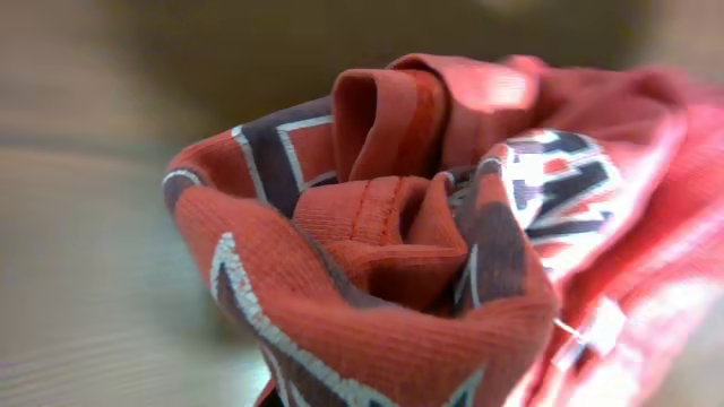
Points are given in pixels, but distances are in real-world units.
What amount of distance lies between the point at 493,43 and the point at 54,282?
0.214 m

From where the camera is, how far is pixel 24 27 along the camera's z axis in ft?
0.394

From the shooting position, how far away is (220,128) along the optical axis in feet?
0.482

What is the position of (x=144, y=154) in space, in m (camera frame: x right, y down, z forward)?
(-0.086, -0.020, 0.142)

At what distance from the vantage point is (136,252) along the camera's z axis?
0.500ft

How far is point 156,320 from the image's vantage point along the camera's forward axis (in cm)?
16.4

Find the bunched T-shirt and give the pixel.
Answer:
(430,237)

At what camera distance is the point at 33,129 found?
12.9cm

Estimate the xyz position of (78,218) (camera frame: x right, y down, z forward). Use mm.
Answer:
(-112, 6, 142)

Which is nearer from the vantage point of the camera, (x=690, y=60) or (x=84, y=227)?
(x=84, y=227)

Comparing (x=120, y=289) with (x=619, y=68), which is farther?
(x=619, y=68)

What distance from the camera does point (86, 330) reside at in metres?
0.156

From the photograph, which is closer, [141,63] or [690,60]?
[141,63]

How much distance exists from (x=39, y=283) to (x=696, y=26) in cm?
34.3

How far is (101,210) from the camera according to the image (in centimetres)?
14.3

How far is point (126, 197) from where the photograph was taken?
14.5 centimetres

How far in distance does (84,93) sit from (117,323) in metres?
0.097

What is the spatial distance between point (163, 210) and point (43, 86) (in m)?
0.058
